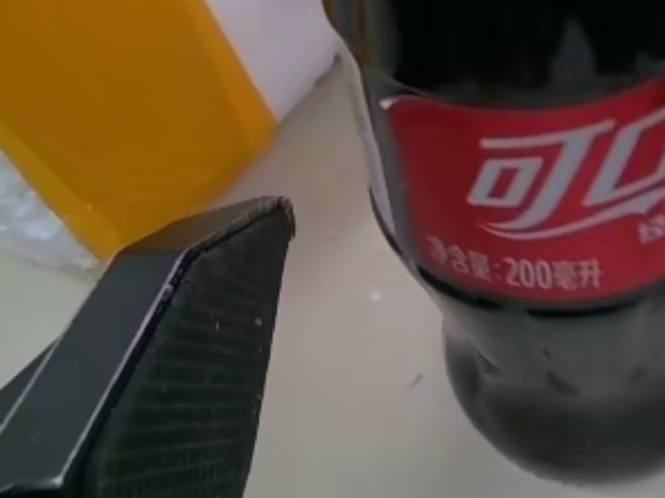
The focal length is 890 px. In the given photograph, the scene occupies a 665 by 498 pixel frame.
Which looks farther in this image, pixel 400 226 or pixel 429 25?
pixel 400 226

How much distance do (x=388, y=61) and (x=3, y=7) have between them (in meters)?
0.10

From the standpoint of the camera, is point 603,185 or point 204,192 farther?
point 204,192

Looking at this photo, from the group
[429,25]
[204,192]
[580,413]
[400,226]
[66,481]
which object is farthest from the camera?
[204,192]

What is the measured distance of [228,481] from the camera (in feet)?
0.27

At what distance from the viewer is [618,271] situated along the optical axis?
0.10m

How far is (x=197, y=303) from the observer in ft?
0.25

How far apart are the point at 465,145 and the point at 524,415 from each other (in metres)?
0.09

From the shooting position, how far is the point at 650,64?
85 millimetres

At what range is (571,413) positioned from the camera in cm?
16.0

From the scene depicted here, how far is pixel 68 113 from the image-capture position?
185 mm

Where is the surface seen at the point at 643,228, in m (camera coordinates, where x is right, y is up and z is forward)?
(0.036, 0.002, 0.099)

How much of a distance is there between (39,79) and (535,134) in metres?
0.12

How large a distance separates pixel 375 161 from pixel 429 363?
9.3 centimetres

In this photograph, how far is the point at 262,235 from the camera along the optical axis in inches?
3.72

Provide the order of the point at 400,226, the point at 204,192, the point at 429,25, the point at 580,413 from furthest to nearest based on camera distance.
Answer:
the point at 204,192, the point at 580,413, the point at 400,226, the point at 429,25

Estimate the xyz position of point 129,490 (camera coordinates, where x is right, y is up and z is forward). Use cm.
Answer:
(-1.4, -1.7, 6.6)

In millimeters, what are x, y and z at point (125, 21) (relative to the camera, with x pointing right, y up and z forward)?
(-41, 46, 183)

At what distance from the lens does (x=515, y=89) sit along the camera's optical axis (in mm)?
88

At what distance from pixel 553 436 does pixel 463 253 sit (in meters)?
0.07

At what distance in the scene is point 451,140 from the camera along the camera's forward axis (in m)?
0.10

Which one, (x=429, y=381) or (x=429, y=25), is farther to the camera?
(x=429, y=381)
